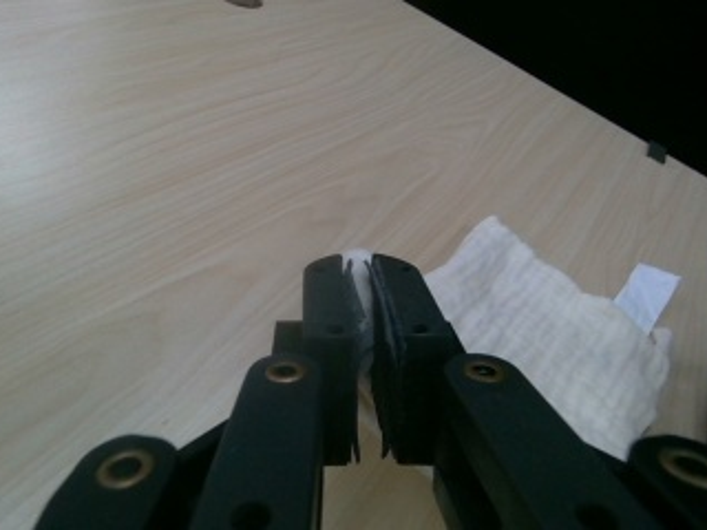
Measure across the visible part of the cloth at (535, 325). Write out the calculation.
Real size ≈ 13.7 cm
Opposite edges: (441, 265), (657, 403)
Apparent size = √((657 - 441)² + (403 - 265)²) = 256 px
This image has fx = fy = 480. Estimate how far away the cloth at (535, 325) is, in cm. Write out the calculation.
Depth = focal length × real size / apparent size = 480 × 13.7 / 256 = 25.7 cm
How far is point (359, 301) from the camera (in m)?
0.101
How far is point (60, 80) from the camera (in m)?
0.320
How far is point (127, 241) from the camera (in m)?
0.248
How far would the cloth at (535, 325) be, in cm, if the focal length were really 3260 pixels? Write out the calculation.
Depth = focal length × real size / apparent size = 3260 × 13.7 / 256 = 174.5 cm
